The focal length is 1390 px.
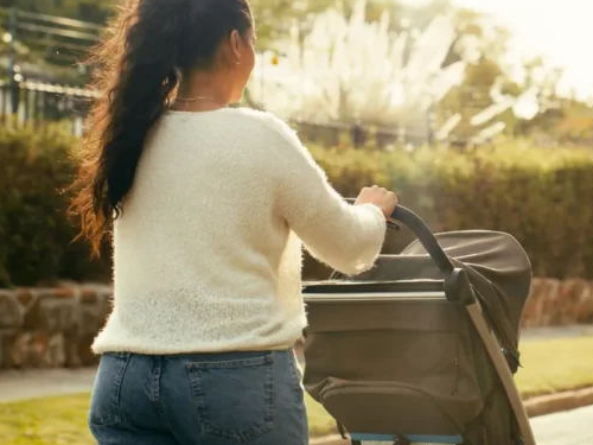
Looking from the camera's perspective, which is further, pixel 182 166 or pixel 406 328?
pixel 406 328

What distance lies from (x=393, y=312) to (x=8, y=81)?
426 inches

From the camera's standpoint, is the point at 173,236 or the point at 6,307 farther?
the point at 6,307

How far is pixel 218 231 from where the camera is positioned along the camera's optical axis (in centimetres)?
295

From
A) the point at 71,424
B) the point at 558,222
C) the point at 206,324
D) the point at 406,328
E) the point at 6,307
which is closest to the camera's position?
the point at 206,324

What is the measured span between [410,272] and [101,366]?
1.62 meters

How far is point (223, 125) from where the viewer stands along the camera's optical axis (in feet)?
9.80

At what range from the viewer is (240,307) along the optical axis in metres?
2.93

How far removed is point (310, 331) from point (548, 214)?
15642 mm

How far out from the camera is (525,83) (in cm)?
5146

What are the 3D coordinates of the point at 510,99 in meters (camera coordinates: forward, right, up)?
(50.99, 7.92, 4.56)

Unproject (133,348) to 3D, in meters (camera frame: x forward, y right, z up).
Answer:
(2.95, -0.34, -0.27)

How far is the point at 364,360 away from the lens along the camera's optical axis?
4237mm

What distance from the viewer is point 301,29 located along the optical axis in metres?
38.7

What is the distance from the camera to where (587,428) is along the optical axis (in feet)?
32.7

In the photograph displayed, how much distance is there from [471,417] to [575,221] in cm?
1632

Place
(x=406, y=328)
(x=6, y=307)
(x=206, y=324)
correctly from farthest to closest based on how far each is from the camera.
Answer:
(x=6, y=307), (x=406, y=328), (x=206, y=324)

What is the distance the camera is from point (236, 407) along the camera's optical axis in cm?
287

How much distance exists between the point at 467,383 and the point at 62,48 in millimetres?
18420

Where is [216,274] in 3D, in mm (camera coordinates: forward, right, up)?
(2940, -169, -110)

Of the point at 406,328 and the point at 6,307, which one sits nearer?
the point at 406,328

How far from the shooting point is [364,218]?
3.14m

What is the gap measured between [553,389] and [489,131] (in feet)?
85.3
